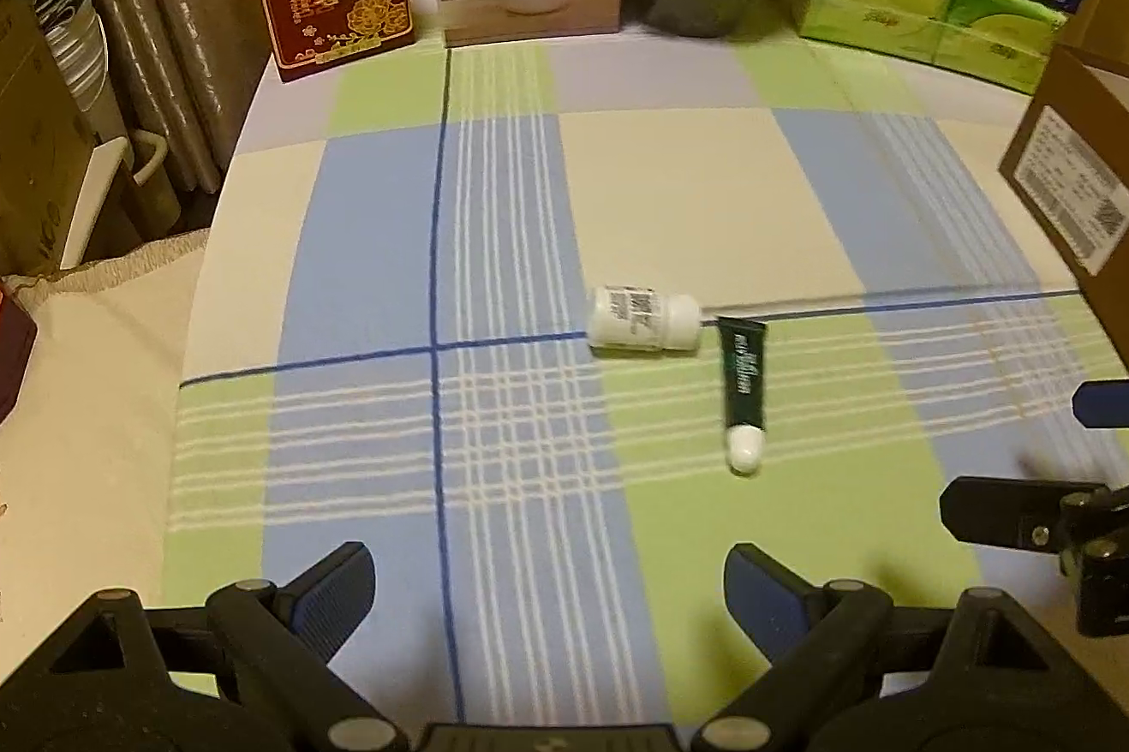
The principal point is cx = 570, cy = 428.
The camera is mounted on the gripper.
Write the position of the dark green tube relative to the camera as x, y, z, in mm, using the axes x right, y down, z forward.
(81, -3, 259)
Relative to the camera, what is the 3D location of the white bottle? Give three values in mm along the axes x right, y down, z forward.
(39, -32, 265)
